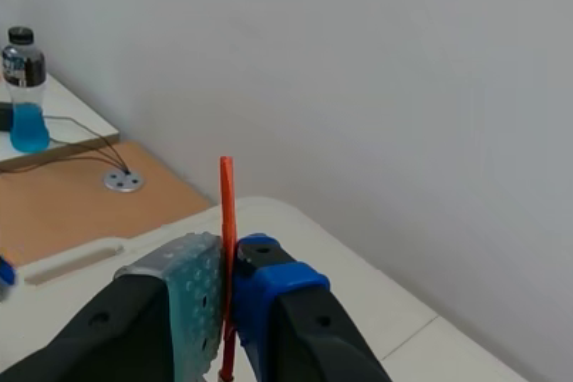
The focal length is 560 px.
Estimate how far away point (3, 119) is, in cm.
105.4
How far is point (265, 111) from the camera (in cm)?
87.1
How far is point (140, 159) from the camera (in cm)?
111.4
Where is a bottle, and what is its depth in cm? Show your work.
Position in the image: (23, 58)
Edge pixels: (22, 27), (28, 152)
Span in pixels = √((28 − 22)² + (152 − 27)²) = 125 px
Physical span ≈ 22.7 cm
Distance = focal length × physical span ÷ span in pixels = 560 × 22.7 ÷ 125 = 101.7 cm
